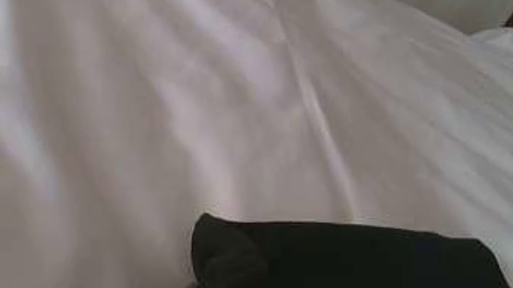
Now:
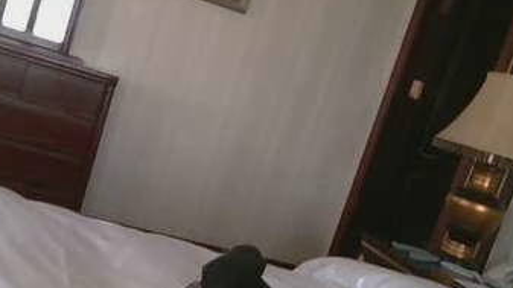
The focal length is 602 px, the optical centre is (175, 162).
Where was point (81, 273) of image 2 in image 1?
out of view
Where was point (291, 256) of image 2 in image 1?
hidden
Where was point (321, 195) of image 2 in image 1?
[483, 6]
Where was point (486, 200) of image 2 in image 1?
out of view
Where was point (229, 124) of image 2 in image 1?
out of view
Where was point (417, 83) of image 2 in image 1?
out of view
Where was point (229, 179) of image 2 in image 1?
out of view
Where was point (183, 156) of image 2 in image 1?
out of view
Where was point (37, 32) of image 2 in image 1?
out of view
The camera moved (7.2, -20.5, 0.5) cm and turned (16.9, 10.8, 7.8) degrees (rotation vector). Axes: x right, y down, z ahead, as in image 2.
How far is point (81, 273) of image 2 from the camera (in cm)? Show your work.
Same point in image 1: out of view, so can't triangulate
Estimated depth ≈ 94.0 cm
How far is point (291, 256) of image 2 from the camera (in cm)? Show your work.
Same point in image 1: hidden, so can't triangulate
Estimated depth ≈ 362.9 cm
